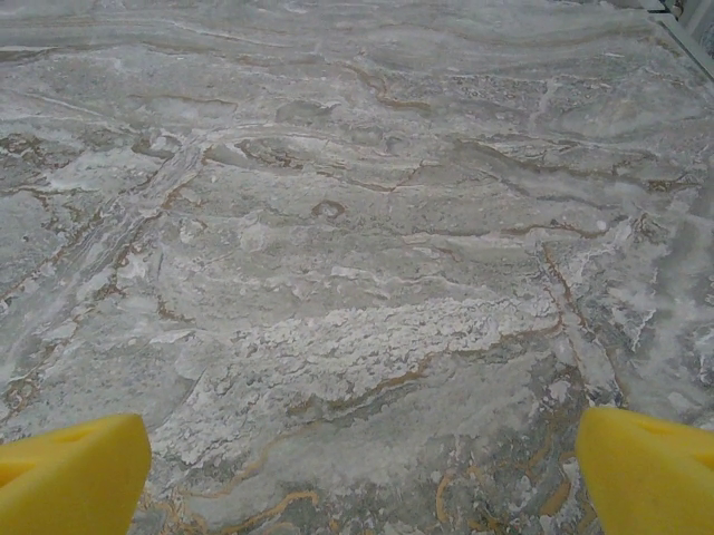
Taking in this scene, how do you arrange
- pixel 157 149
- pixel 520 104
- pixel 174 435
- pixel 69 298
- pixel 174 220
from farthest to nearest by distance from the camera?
pixel 520 104 → pixel 157 149 → pixel 174 220 → pixel 69 298 → pixel 174 435

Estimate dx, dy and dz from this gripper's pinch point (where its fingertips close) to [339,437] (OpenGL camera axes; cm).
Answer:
(-0.7, -2.0, -5.0)

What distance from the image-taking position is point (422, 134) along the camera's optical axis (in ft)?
0.770

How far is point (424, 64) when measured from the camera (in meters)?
0.276

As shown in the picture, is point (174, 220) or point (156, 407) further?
point (174, 220)

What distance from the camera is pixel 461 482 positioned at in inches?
5.32

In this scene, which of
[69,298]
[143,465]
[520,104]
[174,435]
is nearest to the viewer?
[143,465]

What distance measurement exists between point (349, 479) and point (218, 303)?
0.274ft

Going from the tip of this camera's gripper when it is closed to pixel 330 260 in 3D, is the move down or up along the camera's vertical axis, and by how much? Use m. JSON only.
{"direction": "up", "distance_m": 0.039}

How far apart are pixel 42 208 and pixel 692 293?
0.948 ft

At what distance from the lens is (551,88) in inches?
10.26

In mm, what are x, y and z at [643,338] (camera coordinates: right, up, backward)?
(108, -27, -164)

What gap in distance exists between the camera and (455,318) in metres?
0.169

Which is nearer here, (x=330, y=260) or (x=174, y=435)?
(x=174, y=435)

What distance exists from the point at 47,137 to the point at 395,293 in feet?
0.692

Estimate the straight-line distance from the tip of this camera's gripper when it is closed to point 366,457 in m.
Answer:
0.053

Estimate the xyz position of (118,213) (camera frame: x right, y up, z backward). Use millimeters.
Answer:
(-112, 26, -202)

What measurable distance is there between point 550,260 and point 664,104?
148mm

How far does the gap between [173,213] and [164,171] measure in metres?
0.031

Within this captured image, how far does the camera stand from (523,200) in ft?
0.675

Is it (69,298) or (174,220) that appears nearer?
(69,298)

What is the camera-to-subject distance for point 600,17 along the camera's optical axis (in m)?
0.314

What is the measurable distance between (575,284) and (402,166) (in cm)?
9.8

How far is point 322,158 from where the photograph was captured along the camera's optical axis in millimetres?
224

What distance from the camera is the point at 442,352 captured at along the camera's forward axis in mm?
161

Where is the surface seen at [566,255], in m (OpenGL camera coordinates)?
(0.089, 0.005, -0.186)

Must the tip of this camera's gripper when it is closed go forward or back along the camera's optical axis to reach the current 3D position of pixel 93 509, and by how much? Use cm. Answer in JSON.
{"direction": "back", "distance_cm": 1.7}
